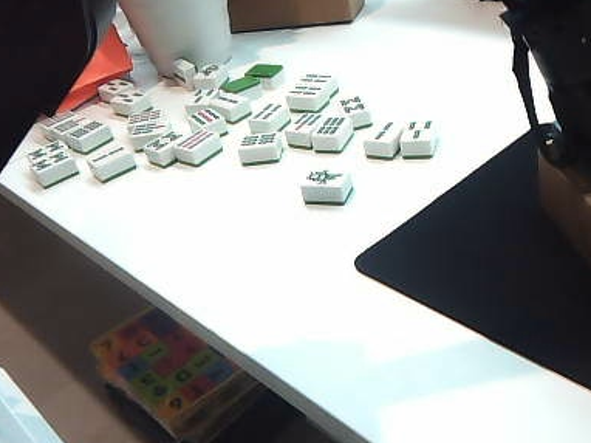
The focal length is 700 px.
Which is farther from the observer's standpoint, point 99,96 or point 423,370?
point 99,96

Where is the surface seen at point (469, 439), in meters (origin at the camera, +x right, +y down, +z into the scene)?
(0.108, 0.136, 0.426)

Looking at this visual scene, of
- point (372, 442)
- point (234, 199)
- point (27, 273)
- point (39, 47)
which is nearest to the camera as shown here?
point (39, 47)

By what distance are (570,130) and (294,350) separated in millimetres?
252

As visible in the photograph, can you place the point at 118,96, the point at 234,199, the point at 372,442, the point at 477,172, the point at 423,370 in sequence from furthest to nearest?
the point at 118,96 > the point at 234,199 > the point at 477,172 > the point at 423,370 > the point at 372,442

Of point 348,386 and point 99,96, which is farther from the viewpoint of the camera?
point 99,96

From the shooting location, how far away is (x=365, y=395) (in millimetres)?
476

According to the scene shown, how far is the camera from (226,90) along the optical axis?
0.95m

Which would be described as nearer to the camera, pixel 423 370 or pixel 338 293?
pixel 423 370

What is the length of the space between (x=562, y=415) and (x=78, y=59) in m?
0.34

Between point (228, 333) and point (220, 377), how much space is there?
2.618 feet

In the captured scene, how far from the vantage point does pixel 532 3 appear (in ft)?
1.24

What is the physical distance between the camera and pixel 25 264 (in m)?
2.18

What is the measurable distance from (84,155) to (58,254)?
138.2 cm

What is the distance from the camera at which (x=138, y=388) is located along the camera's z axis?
136.6cm

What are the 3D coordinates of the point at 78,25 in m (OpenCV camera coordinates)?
(-0.104, -0.094, 0.359)

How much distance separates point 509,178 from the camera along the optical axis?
0.65 metres

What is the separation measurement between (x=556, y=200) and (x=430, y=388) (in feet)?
0.69

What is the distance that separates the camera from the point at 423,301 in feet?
1.77

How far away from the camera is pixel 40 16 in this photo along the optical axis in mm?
357

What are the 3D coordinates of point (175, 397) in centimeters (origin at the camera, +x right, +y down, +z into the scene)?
(-22.1, 32.6, 131.9)

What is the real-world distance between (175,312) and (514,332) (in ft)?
0.95

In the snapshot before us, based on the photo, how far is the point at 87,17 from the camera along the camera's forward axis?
0.36 meters
